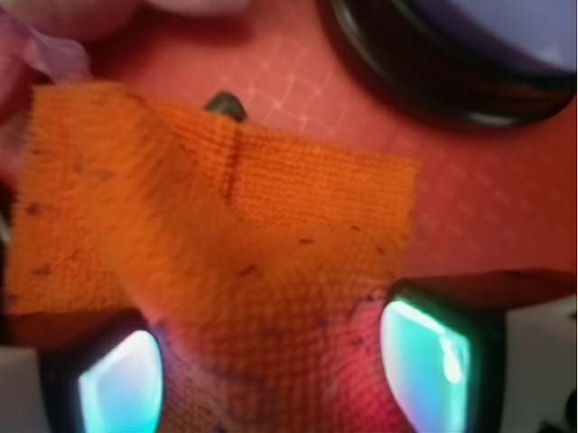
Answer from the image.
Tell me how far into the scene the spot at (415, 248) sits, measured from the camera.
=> 8.4 cm
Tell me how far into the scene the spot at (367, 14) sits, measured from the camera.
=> 6.5 cm
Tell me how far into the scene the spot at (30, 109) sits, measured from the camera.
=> 7.6 cm
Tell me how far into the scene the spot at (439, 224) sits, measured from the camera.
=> 8.4 cm
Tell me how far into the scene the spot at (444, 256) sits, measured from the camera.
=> 8.4 cm
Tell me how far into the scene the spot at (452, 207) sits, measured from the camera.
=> 8.3 cm
